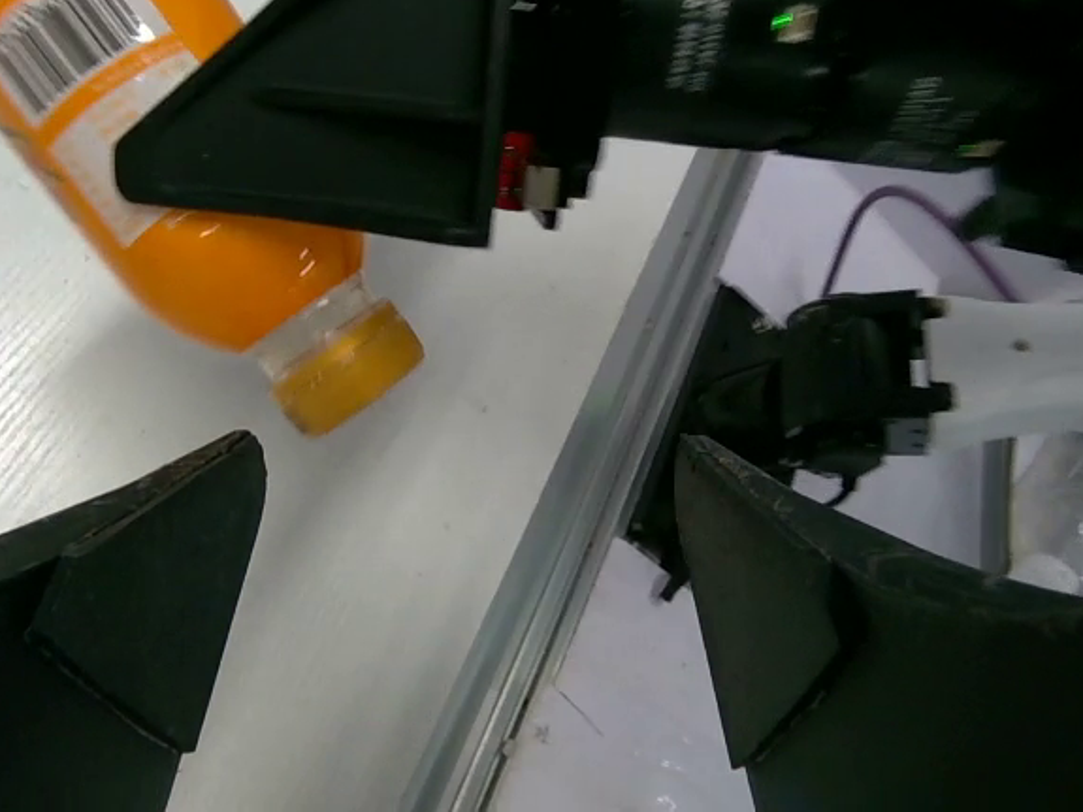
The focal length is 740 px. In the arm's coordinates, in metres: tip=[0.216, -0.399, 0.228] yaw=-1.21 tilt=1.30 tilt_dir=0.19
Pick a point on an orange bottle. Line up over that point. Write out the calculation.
Orange bottle: at (95, 31)
Going straight down, the gripper lands at: (231, 555)
Error right in the image ≈ -0.082 m
Error up in the image ≈ 0.083 m
Image right, in the arm's axes = (cos(yaw), sin(yaw)) = (cos(-1.21), sin(-1.21)) = (0.353, -0.936)
Image up, in the arm's axes = (-sin(yaw), cos(yaw)) = (0.936, 0.353)
Move = error right × image right + error up × image up = -0.082 × (0.353, -0.936) + 0.083 × (0.936, 0.353) = (0.049, 0.106) m
Target = tip + move = (0.216, -0.399) + (0.049, 0.106) = (0.265, -0.293) m
Distance to move = √(0.049² + 0.106²) = 0.117 m
Lined up already (within 0.02 m)? 0.117 ≥ 0.02, so no
